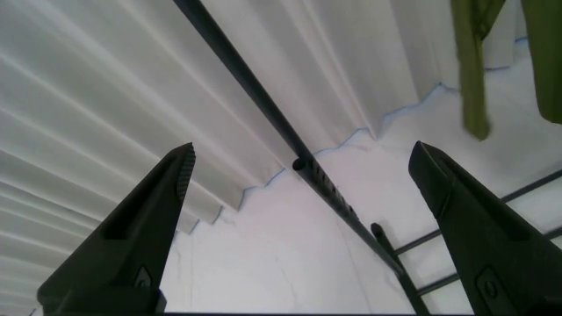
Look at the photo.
The spot at pixel (424,53) appears at a camera distance of 1110 millimetres.
From the lens, the spot at pixel (44,182) is about 1161 millimetres away.
From where the picture was taken, the spot at pixel (511,165) is about 946 millimetres away.
In camera coordinates, the spot at pixel (190,220) has a depth of 1550 millimetres.
The spot at pixel (44,182) and the spot at pixel (190,220) sit about 666 millimetres from each other.
The distance separating the spot at pixel (511,165) and the spot at pixel (130,51) is roughly 1301 millimetres.
How much farther the spot at pixel (118,46) is than the spot at pixel (367,241) from the camera: 239 millimetres.
The distance from the camera to the spot at pixel (130,51) is 894 millimetres.
